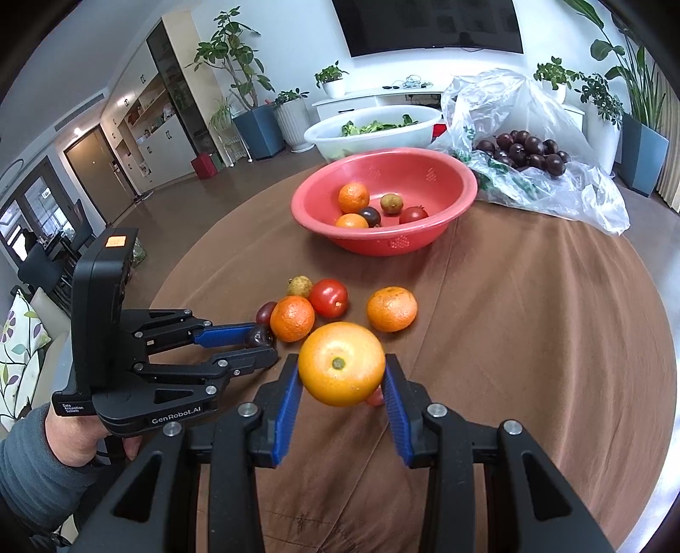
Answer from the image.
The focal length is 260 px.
How far apart are point 307,76 and the red bowl at 294,206 in real space, point to point (centimeters)? Just the number. Answer: 225.2
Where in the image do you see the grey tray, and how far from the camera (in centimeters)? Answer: not in this picture
